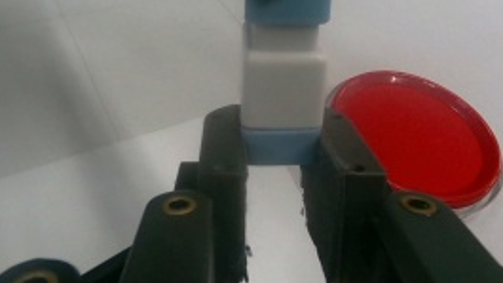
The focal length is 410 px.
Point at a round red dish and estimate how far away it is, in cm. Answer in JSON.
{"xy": [426, 132], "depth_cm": 18.5}
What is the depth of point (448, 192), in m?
0.163
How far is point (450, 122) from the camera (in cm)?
19.0
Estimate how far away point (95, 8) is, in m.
0.239
